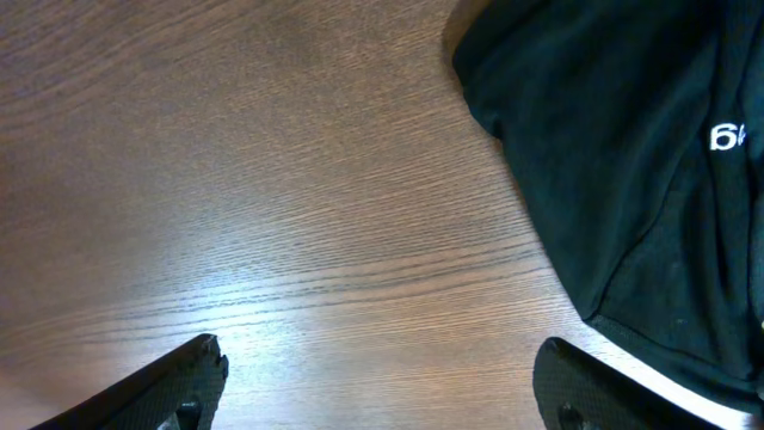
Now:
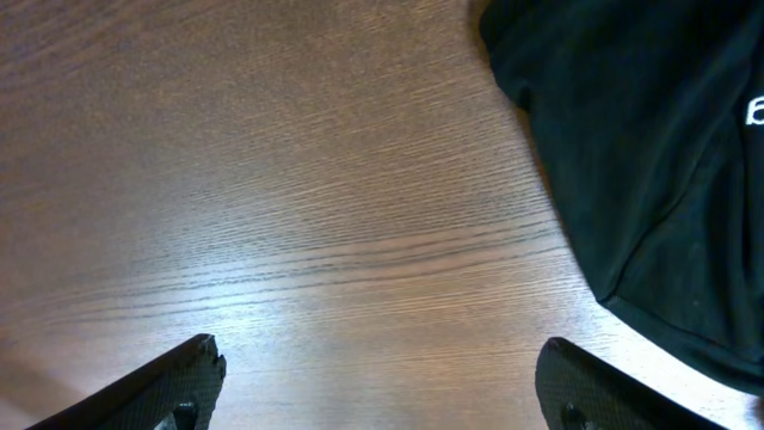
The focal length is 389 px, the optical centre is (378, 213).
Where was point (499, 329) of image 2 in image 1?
[489, 348]
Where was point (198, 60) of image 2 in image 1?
[193, 96]
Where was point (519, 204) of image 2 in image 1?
[502, 227]
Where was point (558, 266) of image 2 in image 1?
[542, 287]
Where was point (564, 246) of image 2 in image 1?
[546, 267]
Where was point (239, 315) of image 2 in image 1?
[236, 337]
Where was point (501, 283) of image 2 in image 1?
[489, 303]
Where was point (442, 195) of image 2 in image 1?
[426, 219]
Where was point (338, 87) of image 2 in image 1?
[324, 119]
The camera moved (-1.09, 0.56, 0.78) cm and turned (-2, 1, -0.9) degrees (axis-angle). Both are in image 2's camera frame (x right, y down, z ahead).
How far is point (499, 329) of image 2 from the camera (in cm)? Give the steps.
In image 1: (489, 348)
Lens distortion: small
With the camera's turn undone = (489, 348) rotated by (2, -1, 0.9) degrees = (478, 334)
Shift in x = 478 - 499 = -21 px
Pixels from centre = 478 - 378 = 100 px
Depth = (focal length * move right - pixels from centre * move ahead) / shift = (389 * (-1.09) - 100 * 0.78) / (-21) = (-424.01 - 78) / (-21) = -502.01 / (-21) = 23.9 cm
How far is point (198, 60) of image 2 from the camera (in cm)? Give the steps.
In image 1: (193, 96)
Lens distortion: small
With the camera's turn undone = (193, 96) rotated by (2, -1, 0.9) degrees = (184, 77)
Shift in y = 77 - 60 = 17 px
Pixels from centre = 77 - 213 = -136 px
Depth = (focal length * move down - pixels from centre * move ahead) / shift = (389 * 0.56 - (-136) * 0.78) / 17 = (217.84 - (-106.08)) / 17 = 323.92 / 17 = 19.1 cm
